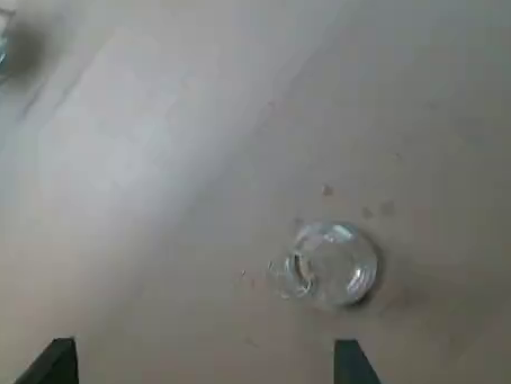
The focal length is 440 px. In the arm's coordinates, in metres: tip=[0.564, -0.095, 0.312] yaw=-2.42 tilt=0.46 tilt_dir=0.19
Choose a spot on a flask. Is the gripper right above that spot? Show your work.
Flask: pixel (328, 262)
Spot straight below the gripper: (346, 274)
Error right in the image ≈ -0.019 m
Error up in the image ≈ 0.012 m
Image right, in the arm's axes = (cos(yaw), sin(yaw)) = (cos(-2.42), sin(-2.42)) = (-0.751, -0.661)
Image up, in the arm's axes = (-sin(yaw), cos(yaw)) = (0.661, -0.751)
Move = error right × image right + error up × image up = -0.019 × (-0.751, -0.661) + 0.012 × (0.661, -0.751) = (0.022, 0.004) m
Target = tip + move = (0.564, -0.095) + (0.022, 0.004) = (0.586, -0.091) m
Distance to move = √(0.022² + 0.004²) = 0.022 m
Lined up (within 0.02 m)? 0.022 ≥ 0.02, so no
